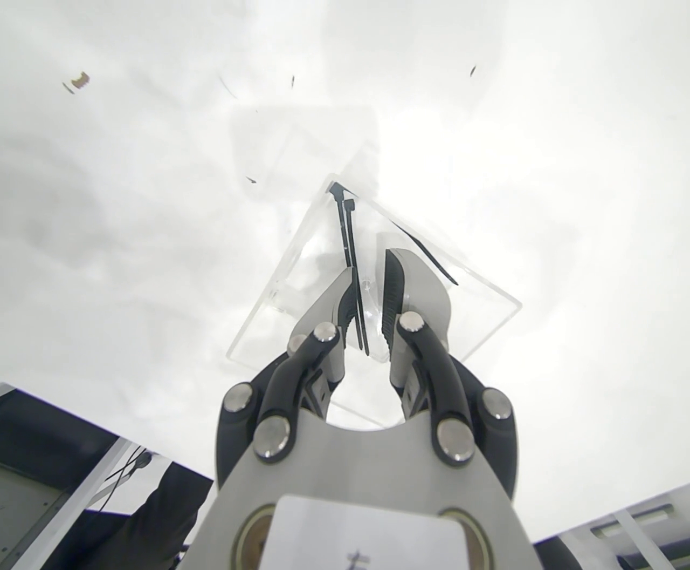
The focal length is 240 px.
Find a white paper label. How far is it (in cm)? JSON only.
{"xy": [312, 533], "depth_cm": 4.7}
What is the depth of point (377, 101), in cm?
10.8
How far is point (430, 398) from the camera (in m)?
0.066
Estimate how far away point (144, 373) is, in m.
0.170
